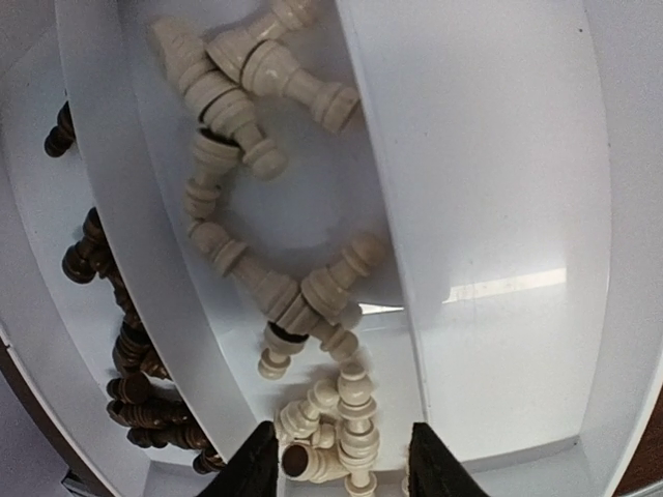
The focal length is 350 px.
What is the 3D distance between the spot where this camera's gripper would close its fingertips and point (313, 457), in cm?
4.8

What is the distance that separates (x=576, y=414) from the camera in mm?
129

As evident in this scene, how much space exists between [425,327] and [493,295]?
0.027 meters

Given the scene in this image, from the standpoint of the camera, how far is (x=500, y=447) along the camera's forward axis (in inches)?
5.50

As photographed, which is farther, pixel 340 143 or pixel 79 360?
pixel 79 360

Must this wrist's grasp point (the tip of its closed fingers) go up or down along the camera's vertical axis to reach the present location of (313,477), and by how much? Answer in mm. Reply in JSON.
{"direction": "down", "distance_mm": 41}

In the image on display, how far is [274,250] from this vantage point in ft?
0.380

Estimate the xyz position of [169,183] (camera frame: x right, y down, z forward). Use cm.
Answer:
(-6.0, -2.6, 11.1)

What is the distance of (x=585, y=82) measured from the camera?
0.270 feet

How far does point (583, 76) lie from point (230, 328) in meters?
0.155

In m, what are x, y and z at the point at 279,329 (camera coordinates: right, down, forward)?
(-0.020, 0.024, 0.113)

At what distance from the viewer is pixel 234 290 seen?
124mm

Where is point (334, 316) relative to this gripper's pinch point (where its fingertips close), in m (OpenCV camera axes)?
(-0.003, -0.035, 0.017)

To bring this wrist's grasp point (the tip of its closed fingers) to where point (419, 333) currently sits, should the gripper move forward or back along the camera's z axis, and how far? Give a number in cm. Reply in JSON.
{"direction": "forward", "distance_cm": 2.8}

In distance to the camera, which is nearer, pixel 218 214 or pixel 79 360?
pixel 218 214

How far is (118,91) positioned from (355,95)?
0.081 metres

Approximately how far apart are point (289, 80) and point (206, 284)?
3.09 inches

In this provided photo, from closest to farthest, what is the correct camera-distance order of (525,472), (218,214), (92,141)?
(92,141) < (218,214) < (525,472)

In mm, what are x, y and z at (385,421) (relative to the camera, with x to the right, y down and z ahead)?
(19, 70, 138)

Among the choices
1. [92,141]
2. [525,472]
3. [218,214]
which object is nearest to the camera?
[92,141]

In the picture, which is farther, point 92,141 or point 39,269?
point 39,269

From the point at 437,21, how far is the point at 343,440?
154 millimetres

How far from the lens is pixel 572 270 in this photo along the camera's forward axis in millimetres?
105

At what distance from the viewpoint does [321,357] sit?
0.419 feet

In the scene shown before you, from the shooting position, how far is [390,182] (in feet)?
0.337

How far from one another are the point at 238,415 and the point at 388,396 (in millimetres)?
65

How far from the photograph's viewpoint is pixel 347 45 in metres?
0.087
